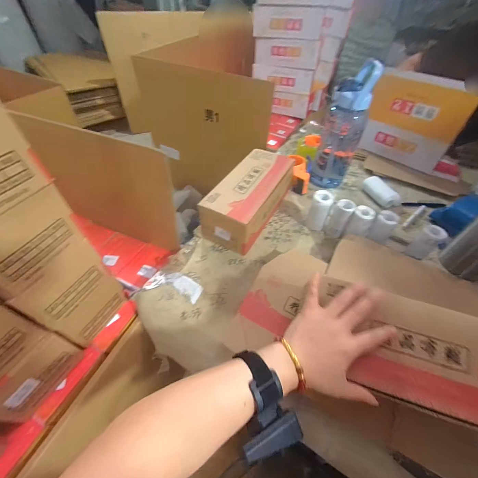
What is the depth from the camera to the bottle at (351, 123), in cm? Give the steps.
Edge pixels: (370, 59), (326, 189)
Physical size parallel to the image plane ~ 39.8 cm
Size in the image = sqrt((370 - 326)**2 + (189 - 59)**2) = 137 px
Focal length ~ 240 px
Depth = focal length * physical size / size in the image = 240 * 39.8 / 137 = 69.7 cm
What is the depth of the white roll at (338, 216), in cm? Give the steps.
Edge pixels: (348, 199), (329, 237)
Physical size parallel to the image plane ~ 10.7 cm
Size in the image = sqrt((348 - 329)**2 + (237 - 199)**2) = 42 px
Depth = focal length * physical size / size in the image = 240 * 10.7 / 42 = 61.1 cm
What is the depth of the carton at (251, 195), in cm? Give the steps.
Edge pixels: (275, 153), (214, 242)
Physical size parallel to the image plane ~ 29.3 cm
Size in the image = sqrt((275 - 214)**2 + (242 - 153)**2) = 108 px
Depth = focal length * physical size / size in the image = 240 * 29.3 / 108 = 65.1 cm
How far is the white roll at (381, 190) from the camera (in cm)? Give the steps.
Edge pixels: (365, 178), (397, 206)
Physical size parallel to the image plane ~ 12.9 cm
Size in the image = sqrt((397 - 365)**2 + (206 - 178)**2) = 43 px
Depth = focal length * physical size / size in the image = 240 * 12.9 / 43 = 72.0 cm
